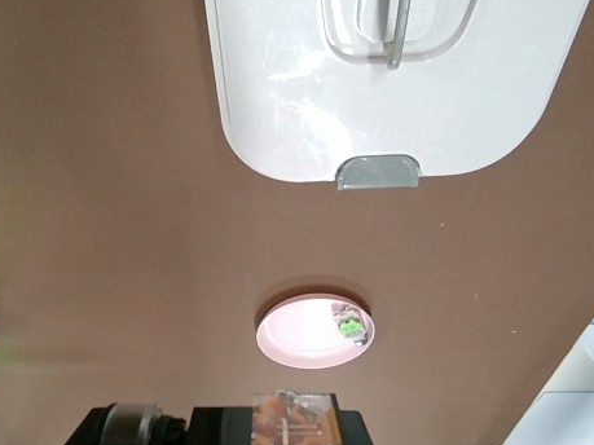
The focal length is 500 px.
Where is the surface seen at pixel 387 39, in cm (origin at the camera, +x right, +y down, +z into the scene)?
(5.8, -11.8, 33.9)

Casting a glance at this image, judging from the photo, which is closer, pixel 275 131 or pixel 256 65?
pixel 256 65

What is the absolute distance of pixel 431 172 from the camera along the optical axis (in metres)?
0.408

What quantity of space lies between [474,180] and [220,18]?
39.7cm

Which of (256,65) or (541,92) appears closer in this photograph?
(256,65)

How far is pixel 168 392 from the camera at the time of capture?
35.69 inches

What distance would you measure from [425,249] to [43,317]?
577mm

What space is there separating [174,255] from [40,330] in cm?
29.2

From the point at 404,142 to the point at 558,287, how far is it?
1.644 feet

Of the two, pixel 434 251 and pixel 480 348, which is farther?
pixel 480 348

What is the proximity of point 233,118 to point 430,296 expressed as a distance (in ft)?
1.623

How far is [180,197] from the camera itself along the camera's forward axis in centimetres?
60.0

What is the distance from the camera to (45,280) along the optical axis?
684mm

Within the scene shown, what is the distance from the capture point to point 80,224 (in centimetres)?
61.9

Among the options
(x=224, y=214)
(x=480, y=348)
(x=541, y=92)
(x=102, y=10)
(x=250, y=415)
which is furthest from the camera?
(x=480, y=348)

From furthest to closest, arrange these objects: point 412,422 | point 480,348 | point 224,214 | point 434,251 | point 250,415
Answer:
point 412,422, point 480,348, point 434,251, point 224,214, point 250,415

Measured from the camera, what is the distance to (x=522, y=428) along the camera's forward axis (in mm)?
1082

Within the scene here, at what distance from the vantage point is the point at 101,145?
54.6 centimetres

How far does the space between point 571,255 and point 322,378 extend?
0.444 m

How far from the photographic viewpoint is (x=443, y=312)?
782mm

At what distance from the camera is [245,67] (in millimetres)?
341

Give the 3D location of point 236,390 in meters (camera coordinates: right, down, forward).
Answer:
(-0.113, 0.312, 0.909)

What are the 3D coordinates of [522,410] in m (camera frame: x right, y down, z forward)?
(0.451, 0.379, 1.016)
